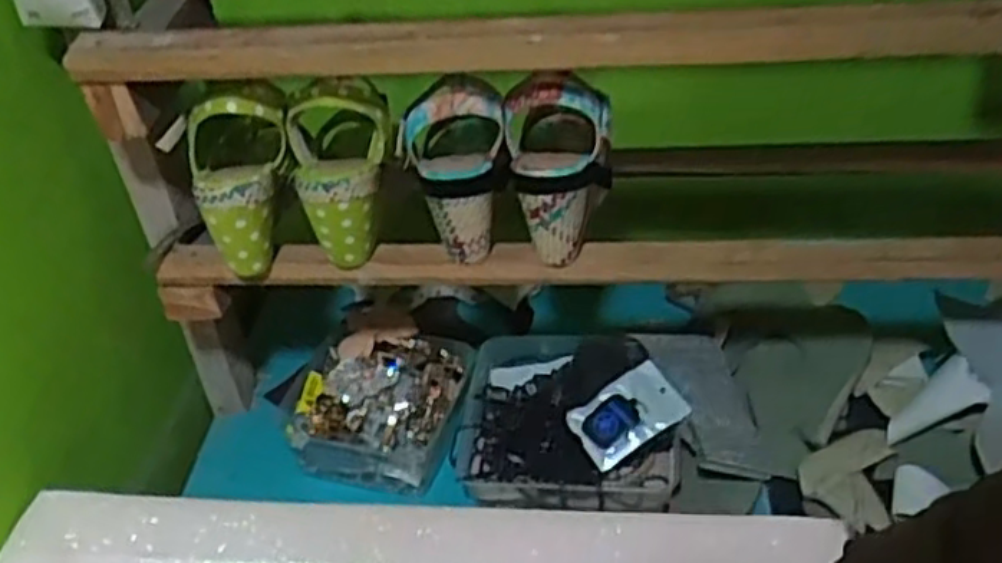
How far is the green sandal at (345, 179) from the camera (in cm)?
74.0
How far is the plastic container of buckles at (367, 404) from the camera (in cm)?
92.0
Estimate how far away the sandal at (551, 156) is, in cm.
73.3
